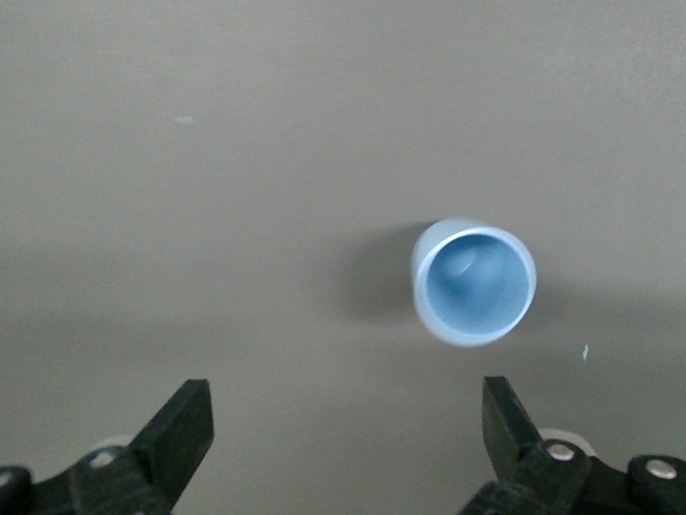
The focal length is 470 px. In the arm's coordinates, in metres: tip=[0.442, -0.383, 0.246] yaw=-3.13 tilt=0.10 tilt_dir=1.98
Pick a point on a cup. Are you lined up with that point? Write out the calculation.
Cup: at (474, 274)
Where the gripper would land: (355, 252)
Gap right in the image ≈ 0.103 m
Gap up in the image ≈ -0.019 m
Image right, in the arm's axes = (cos(yaw), sin(yaw)) = (cos(-3.13), sin(-3.13)) = (-1.000, -0.012)
Image up, in the arm's axes = (-sin(yaw), cos(yaw)) = (0.012, -1.000)
Move = gap right × image right + gap up × image up = 0.103 × (-1.000, -0.012) + (-0.019) × (0.012, -1.000) = (-0.103, 0.018) m
Goal = tip + move = (0.442, -0.383) + (-0.103, 0.018) = (0.339, -0.365) m
Length of the move = √((-0.103)² + 0.018²) = 0.105 m
Lined up (within 0.02 m)? 0.105 ≥ 0.02, so no
